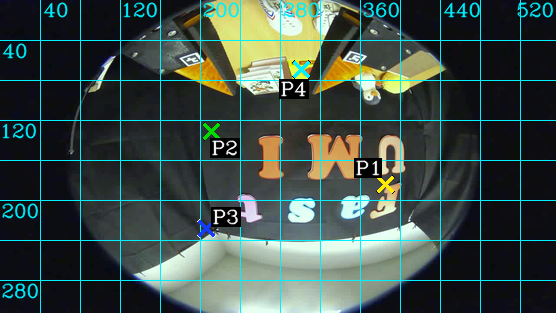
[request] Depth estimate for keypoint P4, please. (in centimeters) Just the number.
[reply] 54.9
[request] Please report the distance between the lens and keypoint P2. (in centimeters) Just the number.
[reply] 94.9
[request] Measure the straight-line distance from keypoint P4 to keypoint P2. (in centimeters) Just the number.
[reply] 75.1
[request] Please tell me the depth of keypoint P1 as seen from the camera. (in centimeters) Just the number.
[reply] 79.0
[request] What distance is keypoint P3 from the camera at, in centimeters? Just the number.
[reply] 97.1
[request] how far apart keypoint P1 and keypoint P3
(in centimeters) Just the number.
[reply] 151.0
